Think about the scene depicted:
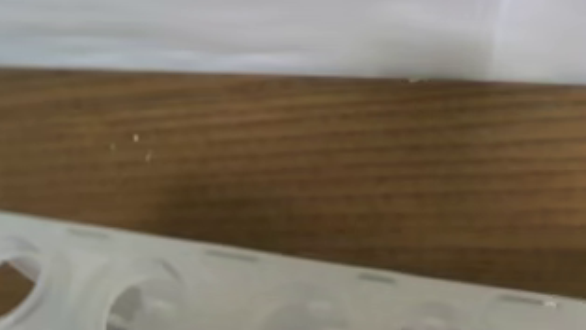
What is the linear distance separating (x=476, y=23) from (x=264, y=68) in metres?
0.096

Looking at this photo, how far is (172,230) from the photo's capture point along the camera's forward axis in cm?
24.6

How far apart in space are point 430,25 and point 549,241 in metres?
0.096

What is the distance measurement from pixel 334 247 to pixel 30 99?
0.526ft

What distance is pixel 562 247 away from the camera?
209 millimetres

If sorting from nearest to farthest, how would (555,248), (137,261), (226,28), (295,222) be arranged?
(137,261) < (555,248) < (295,222) < (226,28)

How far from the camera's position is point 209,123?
0.272 meters

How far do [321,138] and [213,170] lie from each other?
0.046m

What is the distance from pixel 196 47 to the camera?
10.98 inches

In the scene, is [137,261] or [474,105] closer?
[137,261]

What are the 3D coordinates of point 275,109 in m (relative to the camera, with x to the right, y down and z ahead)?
(-0.006, -0.024, 0.270)

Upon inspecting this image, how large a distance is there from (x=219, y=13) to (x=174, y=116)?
0.162ft

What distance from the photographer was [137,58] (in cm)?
29.2

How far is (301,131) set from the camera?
0.260 metres

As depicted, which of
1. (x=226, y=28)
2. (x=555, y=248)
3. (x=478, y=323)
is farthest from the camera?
(x=226, y=28)

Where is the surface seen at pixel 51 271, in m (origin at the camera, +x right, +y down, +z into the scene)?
(-0.048, 0.022, 0.134)

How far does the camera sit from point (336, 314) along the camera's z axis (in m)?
0.112

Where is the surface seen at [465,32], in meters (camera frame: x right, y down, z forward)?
(0.068, -0.052, 0.237)

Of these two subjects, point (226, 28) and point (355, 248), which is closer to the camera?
point (355, 248)

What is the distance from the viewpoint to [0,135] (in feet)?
0.950

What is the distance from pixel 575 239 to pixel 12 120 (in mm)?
243

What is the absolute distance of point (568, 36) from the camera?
228 mm

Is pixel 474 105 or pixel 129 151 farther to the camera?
pixel 129 151
